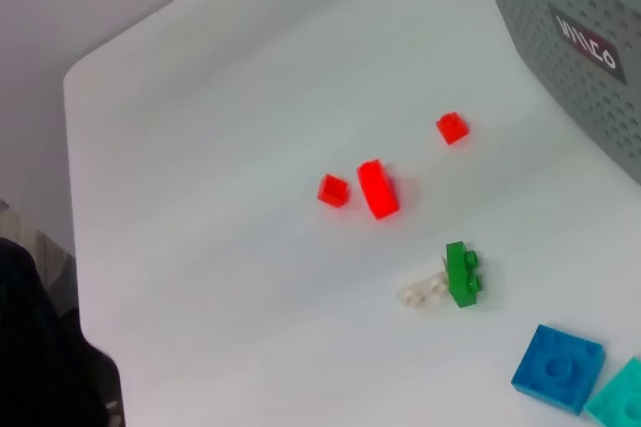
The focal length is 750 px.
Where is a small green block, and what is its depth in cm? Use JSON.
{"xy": [460, 259], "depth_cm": 38.9}
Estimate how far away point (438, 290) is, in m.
0.399
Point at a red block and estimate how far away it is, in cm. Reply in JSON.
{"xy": [378, 191], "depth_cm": 45.0}
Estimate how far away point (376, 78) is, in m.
0.554
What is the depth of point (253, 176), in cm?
54.0
